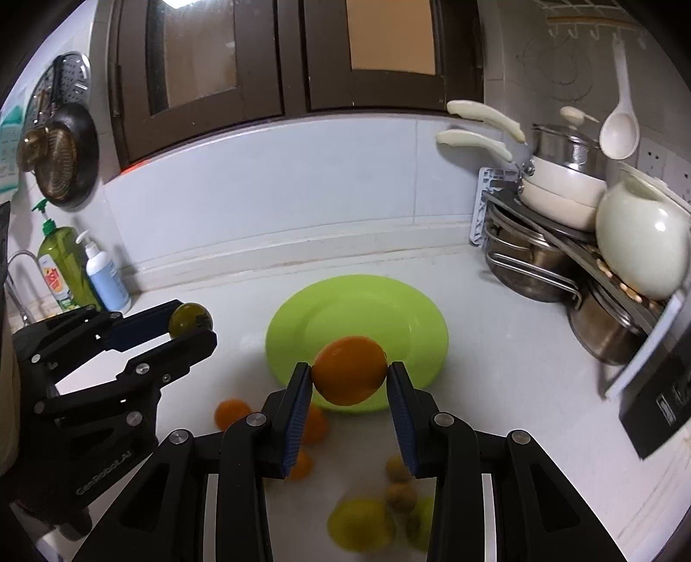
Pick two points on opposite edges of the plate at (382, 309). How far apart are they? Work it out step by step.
True span ~ 22.1 cm
Edges: (268, 328), (447, 332)
Span in the image = sqrt((447 - 268)**2 + (332 - 328)**2) = 179 px
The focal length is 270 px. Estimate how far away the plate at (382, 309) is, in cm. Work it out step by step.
Depth = focal length * true span / span in the image = 270 * 22.1 / 179 = 33.3 cm
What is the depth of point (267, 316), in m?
0.37
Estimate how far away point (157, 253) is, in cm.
42.1
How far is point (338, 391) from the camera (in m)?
0.11
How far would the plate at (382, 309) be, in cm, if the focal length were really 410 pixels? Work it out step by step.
Depth = focal length * true span / span in the image = 410 * 22.1 / 179 = 50.6 cm
